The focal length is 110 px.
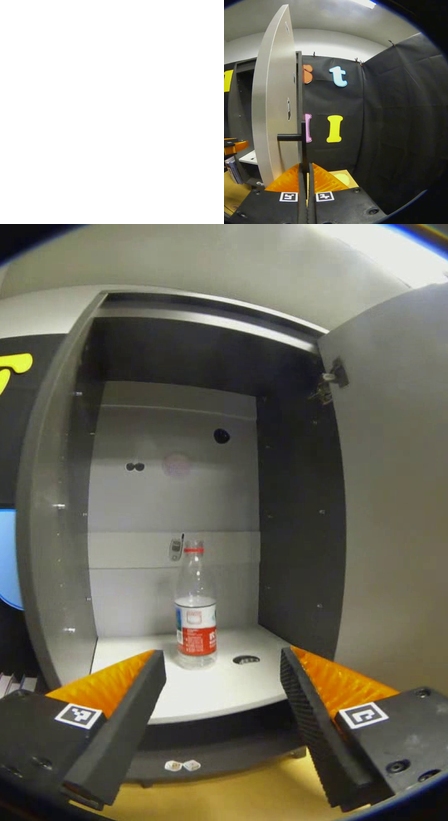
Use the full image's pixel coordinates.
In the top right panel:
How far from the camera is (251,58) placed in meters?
0.37

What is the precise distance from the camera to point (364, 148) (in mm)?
983

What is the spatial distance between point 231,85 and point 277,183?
0.56m

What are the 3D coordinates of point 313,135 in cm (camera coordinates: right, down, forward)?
(-18.8, 22.7, 87.3)

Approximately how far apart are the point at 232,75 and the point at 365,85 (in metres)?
1.14

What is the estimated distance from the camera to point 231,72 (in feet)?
2.04

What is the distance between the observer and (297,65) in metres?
0.38

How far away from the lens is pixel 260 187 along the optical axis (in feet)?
1.07

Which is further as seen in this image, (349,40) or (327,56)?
(349,40)

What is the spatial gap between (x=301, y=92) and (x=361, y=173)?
3.407 feet

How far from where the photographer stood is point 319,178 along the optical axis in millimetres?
88

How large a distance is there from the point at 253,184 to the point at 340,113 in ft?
3.02

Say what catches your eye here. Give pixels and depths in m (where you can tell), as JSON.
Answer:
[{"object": "small dark sticker", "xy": [289, 109]}, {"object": "table", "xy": [225, 192]}, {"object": "pale yellow disc", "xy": [343, 179], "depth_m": 0.536}, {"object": "handle", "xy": [303, 143]}, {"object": "door", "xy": [272, 107]}]

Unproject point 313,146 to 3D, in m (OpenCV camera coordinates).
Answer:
(-0.182, 0.339, 0.868)

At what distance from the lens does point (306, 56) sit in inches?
36.32

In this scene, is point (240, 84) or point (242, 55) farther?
point (242, 55)

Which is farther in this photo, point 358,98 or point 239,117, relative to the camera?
point 358,98

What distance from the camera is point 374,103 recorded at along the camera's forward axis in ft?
3.15
